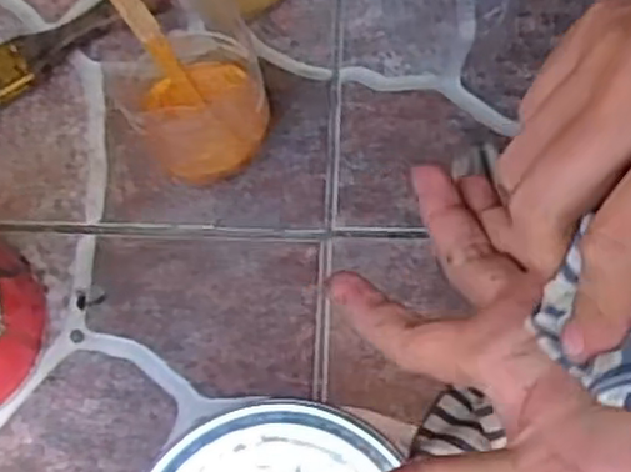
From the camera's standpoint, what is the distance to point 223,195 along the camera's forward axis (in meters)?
0.47

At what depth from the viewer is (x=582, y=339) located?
0.23m

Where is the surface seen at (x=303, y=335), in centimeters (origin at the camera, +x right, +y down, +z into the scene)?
(-0.6, 5.0, 44.3)

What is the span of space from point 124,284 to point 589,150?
0.977ft

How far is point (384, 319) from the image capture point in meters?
0.30

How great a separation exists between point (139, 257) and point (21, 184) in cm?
7.9

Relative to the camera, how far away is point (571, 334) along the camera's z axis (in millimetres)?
239

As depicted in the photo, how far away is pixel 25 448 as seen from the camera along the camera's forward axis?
43.6 centimetres

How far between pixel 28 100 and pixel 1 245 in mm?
83

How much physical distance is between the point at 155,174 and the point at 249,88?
0.236ft

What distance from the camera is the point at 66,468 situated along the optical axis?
16.98 inches

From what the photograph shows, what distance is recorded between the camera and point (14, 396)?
1.458 ft

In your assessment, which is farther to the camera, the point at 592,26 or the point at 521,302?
the point at 521,302

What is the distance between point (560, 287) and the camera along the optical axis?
0.24 metres

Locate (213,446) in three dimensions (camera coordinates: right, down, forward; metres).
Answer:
(-0.035, 0.073, 0.304)

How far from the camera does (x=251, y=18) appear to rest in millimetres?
496

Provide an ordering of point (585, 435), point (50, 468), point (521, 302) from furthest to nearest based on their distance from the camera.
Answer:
point (50, 468) > point (521, 302) > point (585, 435)

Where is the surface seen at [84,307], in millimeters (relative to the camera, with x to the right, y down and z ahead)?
(-118, 37, 455)

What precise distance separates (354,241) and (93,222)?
139 mm

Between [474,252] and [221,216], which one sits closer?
[474,252]

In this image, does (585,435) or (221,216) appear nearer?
(585,435)

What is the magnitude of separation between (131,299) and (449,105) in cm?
19.8

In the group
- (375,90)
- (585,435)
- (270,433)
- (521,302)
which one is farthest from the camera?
(375,90)
